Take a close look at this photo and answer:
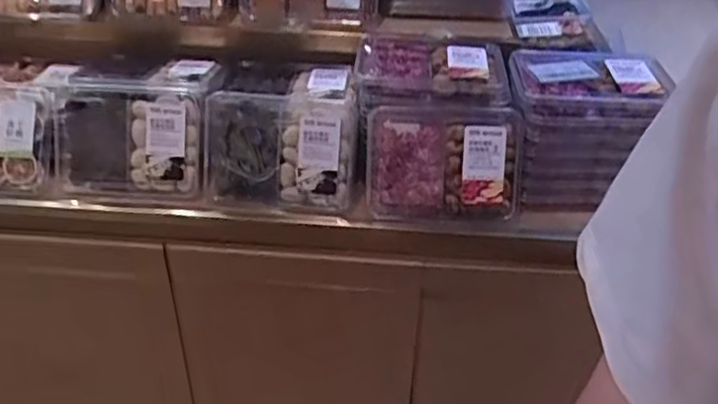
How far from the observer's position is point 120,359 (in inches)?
45.26

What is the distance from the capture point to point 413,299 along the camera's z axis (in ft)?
3.427

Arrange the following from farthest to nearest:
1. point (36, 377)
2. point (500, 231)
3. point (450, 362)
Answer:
point (36, 377) > point (450, 362) > point (500, 231)

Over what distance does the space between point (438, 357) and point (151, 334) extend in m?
0.473

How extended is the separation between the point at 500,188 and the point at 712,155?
2.148 ft

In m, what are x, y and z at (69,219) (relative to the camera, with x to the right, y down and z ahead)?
(-0.412, 0.025, 0.957)

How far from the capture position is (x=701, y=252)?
0.303 meters

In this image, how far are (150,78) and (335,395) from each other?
0.621 metres

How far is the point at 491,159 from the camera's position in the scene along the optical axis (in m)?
0.938

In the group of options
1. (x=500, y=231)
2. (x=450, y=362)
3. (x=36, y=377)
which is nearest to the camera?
(x=500, y=231)

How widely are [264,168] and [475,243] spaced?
33.8cm

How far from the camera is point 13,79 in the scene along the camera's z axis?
3.301 ft

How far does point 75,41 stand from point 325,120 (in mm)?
451

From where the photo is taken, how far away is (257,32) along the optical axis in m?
1.012

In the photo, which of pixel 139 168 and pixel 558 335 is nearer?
pixel 139 168

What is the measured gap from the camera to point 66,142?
0.955m

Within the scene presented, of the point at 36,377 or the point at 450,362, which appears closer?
the point at 450,362

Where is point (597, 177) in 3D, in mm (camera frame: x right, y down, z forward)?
(342, -35, 961)

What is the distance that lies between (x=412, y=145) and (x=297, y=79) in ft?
0.751

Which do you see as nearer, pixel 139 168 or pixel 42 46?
pixel 139 168

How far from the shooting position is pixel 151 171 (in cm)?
96.5

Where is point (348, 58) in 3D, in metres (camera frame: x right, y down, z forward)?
(-0.017, -0.239, 1.123)

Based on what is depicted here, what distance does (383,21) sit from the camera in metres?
1.106
